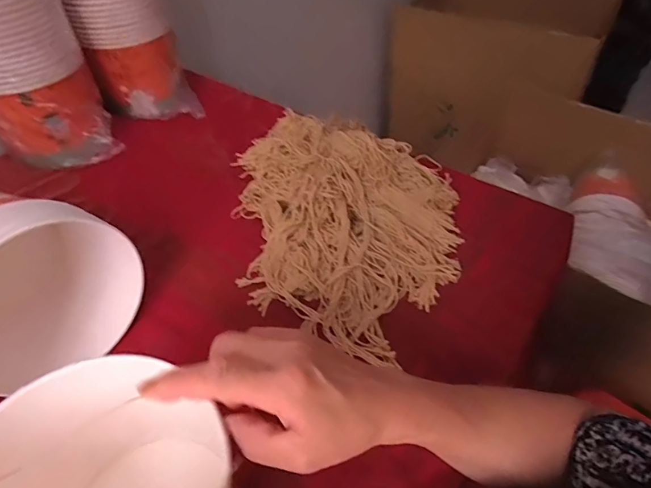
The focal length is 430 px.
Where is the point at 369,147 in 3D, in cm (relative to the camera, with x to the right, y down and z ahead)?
(5.8, -12.7, 55.8)

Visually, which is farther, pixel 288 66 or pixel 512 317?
pixel 288 66

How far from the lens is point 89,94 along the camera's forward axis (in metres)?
0.653

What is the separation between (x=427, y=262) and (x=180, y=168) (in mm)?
415

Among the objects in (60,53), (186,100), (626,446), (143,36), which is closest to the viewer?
(626,446)

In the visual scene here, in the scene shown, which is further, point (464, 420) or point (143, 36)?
point (143, 36)

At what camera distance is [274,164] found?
54.4 cm

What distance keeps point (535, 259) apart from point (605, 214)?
46.1 cm

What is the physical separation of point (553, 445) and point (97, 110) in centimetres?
72.9

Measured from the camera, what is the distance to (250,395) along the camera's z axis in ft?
0.796

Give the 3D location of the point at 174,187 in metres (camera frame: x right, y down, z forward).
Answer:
(-0.224, -0.085, 0.646)

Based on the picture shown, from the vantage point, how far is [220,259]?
0.536 m

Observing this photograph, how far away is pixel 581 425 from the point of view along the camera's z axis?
12.76 inches

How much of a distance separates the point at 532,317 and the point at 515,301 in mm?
25

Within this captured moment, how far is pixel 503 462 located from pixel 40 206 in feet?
1.425

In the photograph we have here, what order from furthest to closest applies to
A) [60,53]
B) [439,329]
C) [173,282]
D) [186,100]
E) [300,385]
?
[186,100], [60,53], [173,282], [439,329], [300,385]

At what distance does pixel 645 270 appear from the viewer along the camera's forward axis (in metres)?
0.717

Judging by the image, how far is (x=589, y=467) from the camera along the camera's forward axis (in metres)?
0.295

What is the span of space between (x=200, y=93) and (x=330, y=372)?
0.698 metres

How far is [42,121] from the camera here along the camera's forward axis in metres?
0.620

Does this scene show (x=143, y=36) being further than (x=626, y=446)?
Yes

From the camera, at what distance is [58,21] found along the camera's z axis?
0.583 metres

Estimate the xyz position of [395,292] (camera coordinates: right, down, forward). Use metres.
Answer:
(0.081, 0.056, 0.486)
